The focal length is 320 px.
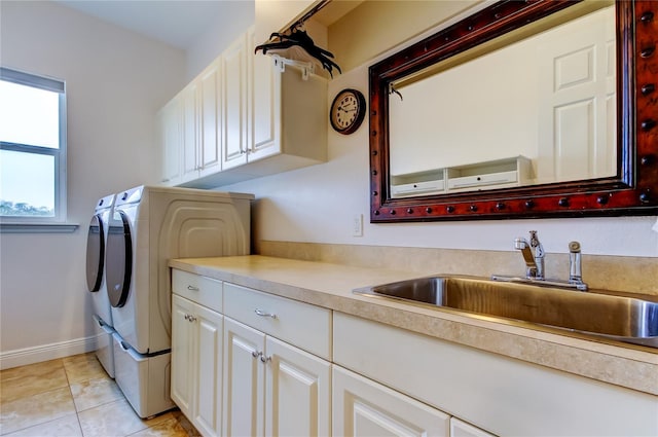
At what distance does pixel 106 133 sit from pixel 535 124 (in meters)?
3.33

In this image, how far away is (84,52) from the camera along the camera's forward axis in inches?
112

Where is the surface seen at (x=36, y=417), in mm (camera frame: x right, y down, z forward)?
(-1687, 1150, 1870)

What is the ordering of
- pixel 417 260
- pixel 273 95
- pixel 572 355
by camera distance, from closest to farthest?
pixel 572 355, pixel 417 260, pixel 273 95

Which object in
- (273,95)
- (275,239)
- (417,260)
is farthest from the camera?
(275,239)

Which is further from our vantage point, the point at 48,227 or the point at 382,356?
the point at 48,227

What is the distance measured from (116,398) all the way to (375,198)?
2.08 metres

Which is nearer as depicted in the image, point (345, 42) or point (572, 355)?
point (572, 355)

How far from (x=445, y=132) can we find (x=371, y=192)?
439 mm

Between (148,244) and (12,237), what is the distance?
62.2 inches

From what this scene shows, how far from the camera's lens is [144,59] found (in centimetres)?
317

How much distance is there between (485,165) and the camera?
127 centimetres

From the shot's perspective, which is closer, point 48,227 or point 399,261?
point 399,261

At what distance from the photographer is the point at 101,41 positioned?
9.62ft

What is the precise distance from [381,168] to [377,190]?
0.37ft

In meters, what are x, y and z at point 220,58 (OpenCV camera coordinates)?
(-0.73, -1.08, 2.19)

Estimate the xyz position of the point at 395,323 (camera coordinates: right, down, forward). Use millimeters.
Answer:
(164, 259, 802)

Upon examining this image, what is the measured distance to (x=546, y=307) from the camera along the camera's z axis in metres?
1.01

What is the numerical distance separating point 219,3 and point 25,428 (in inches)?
125

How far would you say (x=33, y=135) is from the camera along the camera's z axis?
269 cm

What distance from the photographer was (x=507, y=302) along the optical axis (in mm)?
1098

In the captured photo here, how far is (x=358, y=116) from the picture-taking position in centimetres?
170

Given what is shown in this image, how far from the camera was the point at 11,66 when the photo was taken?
2541 mm
